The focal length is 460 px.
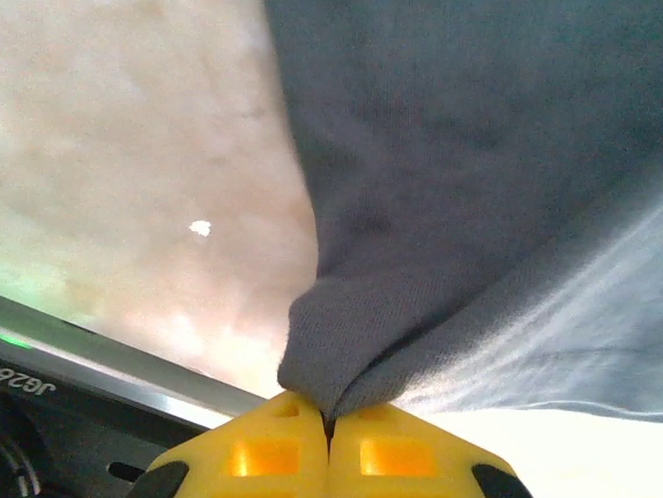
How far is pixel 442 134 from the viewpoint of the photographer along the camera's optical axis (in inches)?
4.67

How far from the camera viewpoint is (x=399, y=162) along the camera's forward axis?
120mm

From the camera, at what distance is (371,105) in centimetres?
11.5

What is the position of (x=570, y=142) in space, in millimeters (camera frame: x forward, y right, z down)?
(121, 64, -28)

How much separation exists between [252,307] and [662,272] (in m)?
0.120

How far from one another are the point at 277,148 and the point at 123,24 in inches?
1.80

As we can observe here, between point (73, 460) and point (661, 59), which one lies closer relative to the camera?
point (661, 59)

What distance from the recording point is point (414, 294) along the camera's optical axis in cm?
11.6

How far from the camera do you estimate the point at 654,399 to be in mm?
150

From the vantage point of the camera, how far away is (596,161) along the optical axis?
0.399ft

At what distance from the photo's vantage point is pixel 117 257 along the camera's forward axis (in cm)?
12.5

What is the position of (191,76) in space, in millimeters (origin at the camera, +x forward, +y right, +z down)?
(110, -34, -42)

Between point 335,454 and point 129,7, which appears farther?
point 129,7

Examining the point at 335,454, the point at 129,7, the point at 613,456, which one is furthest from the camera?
the point at 613,456

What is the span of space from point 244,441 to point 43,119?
94 mm

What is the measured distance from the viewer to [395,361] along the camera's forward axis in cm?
10.1

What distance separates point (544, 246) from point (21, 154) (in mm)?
138

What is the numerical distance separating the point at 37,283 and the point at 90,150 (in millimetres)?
42

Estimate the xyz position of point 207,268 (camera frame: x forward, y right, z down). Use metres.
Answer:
(0.127, -0.035, 0.006)

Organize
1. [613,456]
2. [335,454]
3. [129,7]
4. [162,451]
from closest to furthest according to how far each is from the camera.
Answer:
[335,454]
[129,7]
[162,451]
[613,456]

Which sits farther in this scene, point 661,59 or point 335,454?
point 661,59

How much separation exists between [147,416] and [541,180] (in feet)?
0.455

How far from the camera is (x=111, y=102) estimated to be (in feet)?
0.364
